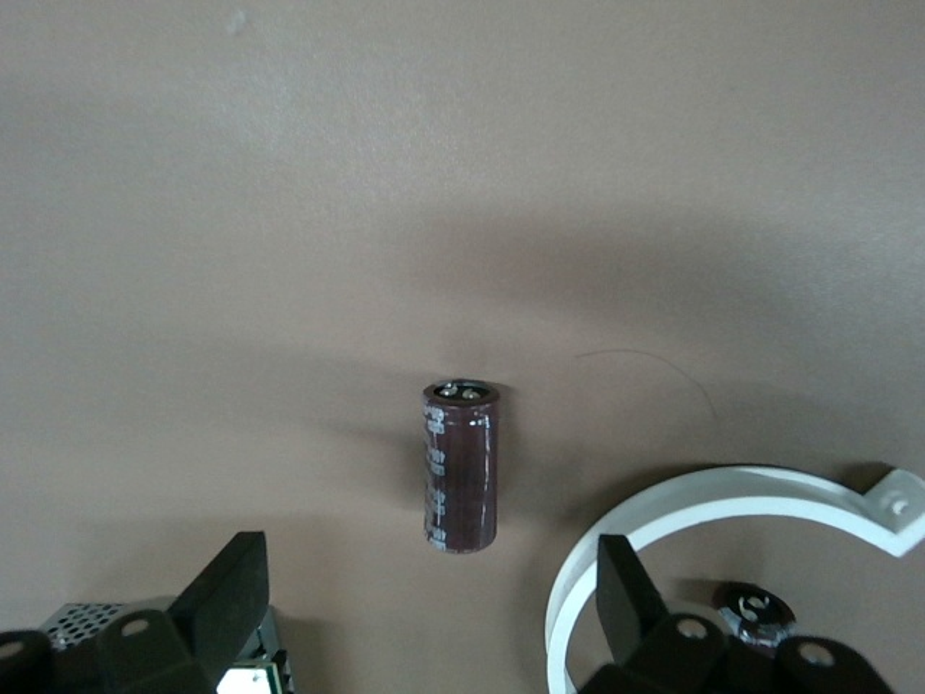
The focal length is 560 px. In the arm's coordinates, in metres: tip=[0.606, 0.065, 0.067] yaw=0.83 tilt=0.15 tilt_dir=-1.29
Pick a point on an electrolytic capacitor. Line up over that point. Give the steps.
Electrolytic capacitor: at (461, 466)
Spot straight below the gripper: (449, 493)
Error right in the picture ≈ 0.005 m
Error up in the picture ≈ 0.011 m
Picture right, in the arm's axes = (cos(yaw), sin(yaw)) = (cos(0.83), sin(0.83)) = (0.675, 0.738)
Picture up, in the arm's axes = (-sin(yaw), cos(yaw)) = (-0.738, 0.675)
Move = error right × picture right + error up × picture up = 0.005 × (0.675, 0.738) + 0.011 × (-0.738, 0.675) = (-0.005, 0.011) m
Target = tip + move = (0.606, 0.065) + (-0.005, 0.011) = (0.601, 0.076) m
Distance to move = √((-0.005)² + 0.011²) = 0.012 m
Lined up before moving (within 0.02 m)? 0.012 < 0.02, so yes
